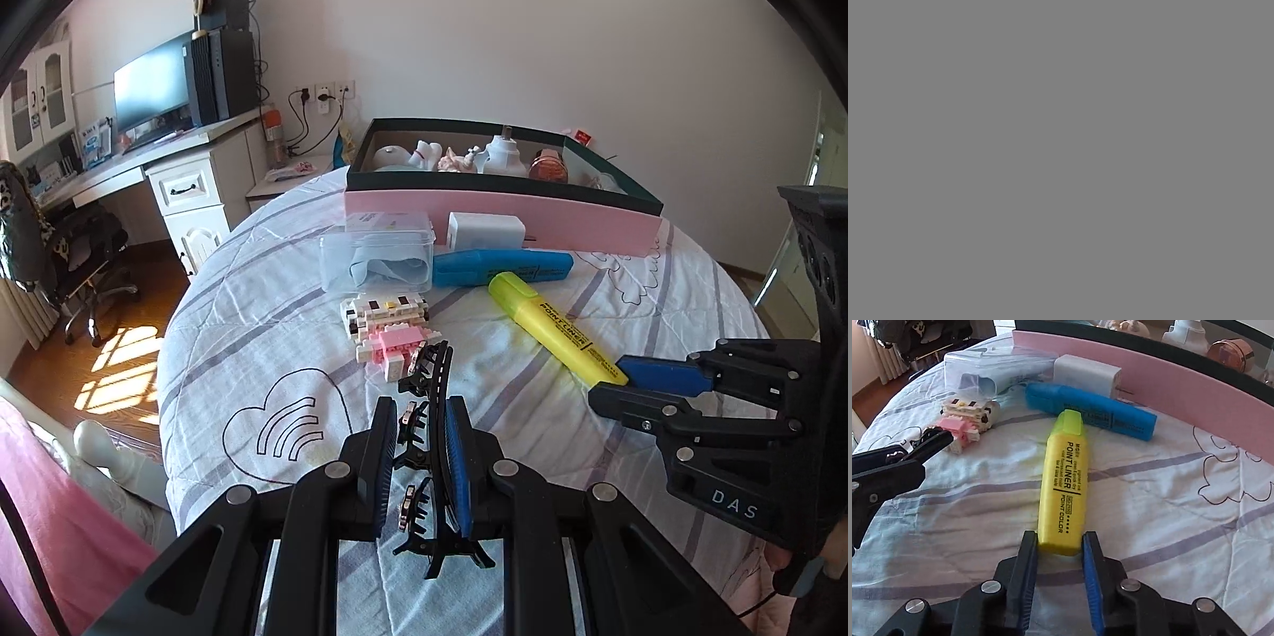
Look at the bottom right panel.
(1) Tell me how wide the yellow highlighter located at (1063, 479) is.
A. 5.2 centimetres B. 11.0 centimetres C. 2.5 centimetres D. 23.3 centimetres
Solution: C. 2.5 centimetres
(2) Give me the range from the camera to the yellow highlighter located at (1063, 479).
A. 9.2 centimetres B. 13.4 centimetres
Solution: B. 13.4 centimetres
